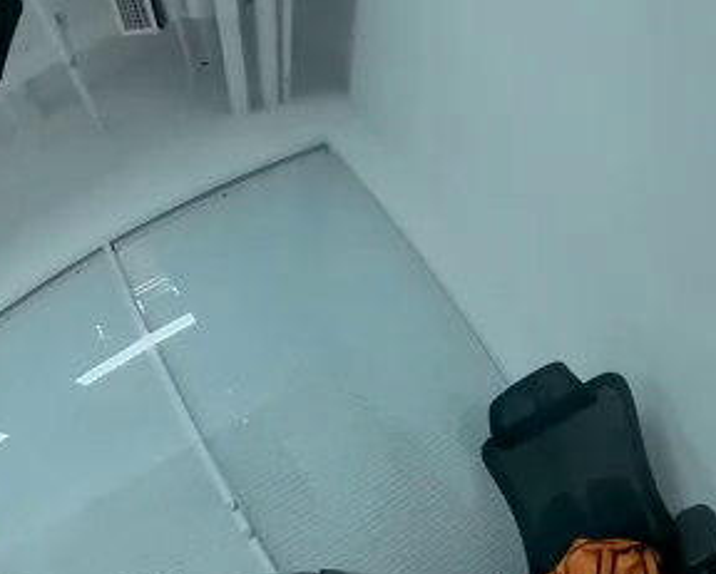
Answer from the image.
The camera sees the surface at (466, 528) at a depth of 1.10 metres.
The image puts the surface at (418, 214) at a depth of 1.67 metres.
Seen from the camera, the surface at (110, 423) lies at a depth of 1.12 metres.
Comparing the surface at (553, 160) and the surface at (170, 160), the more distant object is the surface at (170, 160).
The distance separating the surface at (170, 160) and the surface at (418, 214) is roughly 1.18 metres.
